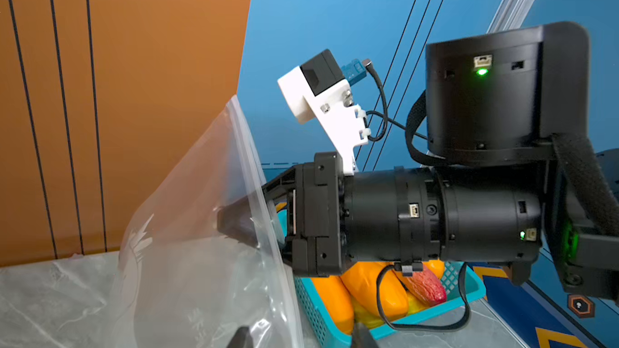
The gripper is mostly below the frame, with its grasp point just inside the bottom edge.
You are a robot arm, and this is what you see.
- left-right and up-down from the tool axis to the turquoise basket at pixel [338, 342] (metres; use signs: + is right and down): (0.048, 0.299)
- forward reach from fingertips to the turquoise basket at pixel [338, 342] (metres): 0.208
